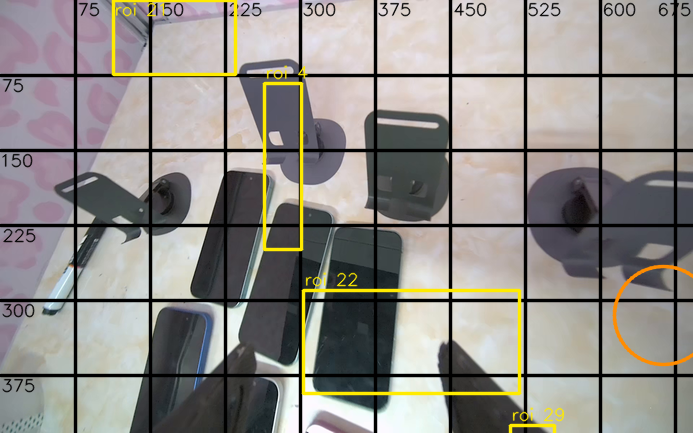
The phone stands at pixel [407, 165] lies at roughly 18 centimetres from the camera.
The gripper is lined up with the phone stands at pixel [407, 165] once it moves 5 centimetres right and 4 centimetres up.
